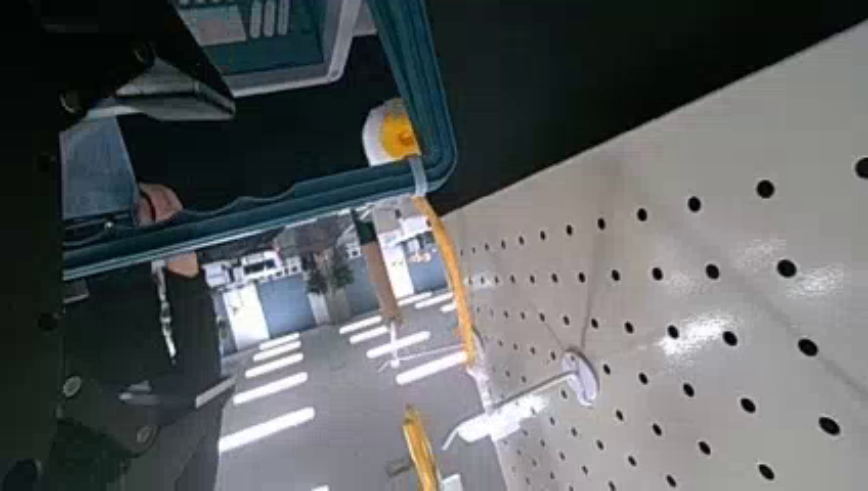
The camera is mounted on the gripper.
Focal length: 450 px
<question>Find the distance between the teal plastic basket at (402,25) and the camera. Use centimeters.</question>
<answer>16.7 cm.</answer>
